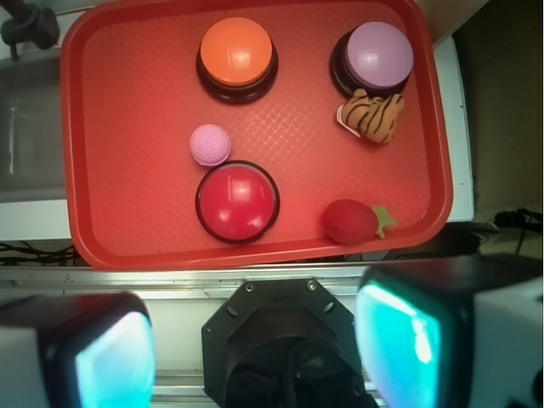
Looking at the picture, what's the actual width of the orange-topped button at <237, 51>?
7.4 cm
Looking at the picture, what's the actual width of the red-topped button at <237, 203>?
8.5 cm
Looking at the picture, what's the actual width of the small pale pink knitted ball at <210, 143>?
4.1 cm
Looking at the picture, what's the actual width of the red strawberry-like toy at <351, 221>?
4.3 cm
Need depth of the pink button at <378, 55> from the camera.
28.0 cm
